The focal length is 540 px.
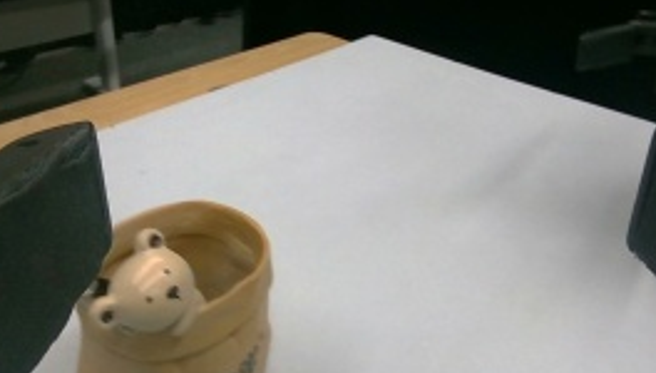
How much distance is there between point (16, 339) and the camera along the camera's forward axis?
2.61 inches

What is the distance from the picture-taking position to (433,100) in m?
0.570

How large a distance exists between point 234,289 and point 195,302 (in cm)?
1.7

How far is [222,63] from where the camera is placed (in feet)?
2.142

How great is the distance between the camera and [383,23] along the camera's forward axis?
1.264m

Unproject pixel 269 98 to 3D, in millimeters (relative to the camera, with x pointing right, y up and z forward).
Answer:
(-58, 89, 538)

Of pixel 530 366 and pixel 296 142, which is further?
pixel 296 142

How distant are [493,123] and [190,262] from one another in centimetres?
37.1

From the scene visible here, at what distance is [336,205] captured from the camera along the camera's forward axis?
15.64 inches

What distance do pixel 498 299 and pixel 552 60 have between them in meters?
0.796

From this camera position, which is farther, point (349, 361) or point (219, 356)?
point (349, 361)

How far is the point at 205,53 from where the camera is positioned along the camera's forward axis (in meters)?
2.373

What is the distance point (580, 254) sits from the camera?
0.373m

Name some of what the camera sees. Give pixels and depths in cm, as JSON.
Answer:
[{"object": "pot", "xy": [180, 351], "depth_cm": 20.0}]

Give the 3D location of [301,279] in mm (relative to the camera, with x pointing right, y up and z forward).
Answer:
(-16, -56, 329)

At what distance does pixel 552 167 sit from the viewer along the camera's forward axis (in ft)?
1.549

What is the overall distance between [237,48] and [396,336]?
233.4 centimetres
